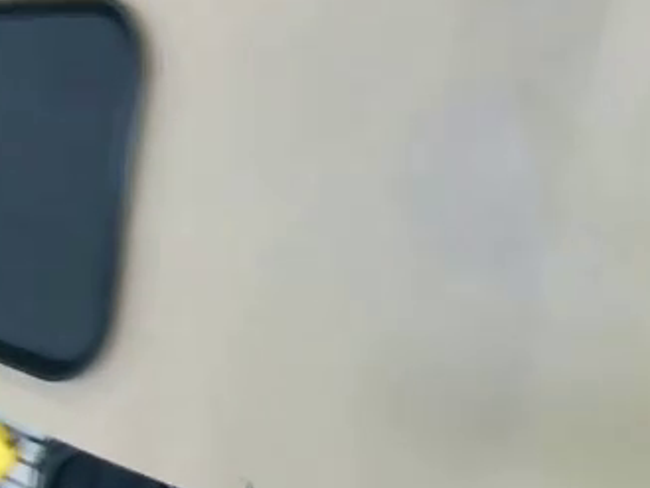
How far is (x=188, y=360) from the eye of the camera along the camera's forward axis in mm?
445

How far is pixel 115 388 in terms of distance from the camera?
1.535 ft

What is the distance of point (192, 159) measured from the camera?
0.441 metres

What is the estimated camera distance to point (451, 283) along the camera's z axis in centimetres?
38.3

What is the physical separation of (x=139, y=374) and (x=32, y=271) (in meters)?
0.113

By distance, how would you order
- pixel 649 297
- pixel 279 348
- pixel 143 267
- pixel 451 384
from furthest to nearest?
pixel 143 267, pixel 279 348, pixel 451 384, pixel 649 297

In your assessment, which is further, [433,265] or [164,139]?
[164,139]

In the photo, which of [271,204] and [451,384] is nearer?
[451,384]

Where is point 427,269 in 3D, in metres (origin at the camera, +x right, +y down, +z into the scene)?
(0.056, 0.014, 0.388)

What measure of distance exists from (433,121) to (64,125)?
25.6 centimetres

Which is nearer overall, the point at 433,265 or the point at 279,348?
the point at 433,265

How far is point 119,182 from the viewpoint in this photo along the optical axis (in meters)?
0.453

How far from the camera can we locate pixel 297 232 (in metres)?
0.416

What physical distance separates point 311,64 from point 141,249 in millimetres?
160

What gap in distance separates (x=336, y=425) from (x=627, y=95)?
9.71 inches

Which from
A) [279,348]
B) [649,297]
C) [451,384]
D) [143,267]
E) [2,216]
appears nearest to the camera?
[649,297]

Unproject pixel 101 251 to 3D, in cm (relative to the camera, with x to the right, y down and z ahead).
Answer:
(-14.9, 0.3, 46.3)

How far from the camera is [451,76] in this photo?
0.382 meters

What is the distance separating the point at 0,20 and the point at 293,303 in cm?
32.3

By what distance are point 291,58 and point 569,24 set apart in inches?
6.31

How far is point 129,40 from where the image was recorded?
1.469 feet

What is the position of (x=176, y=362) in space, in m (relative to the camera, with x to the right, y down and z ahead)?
(-0.096, 0.073, 0.448)

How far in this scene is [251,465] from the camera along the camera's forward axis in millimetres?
430
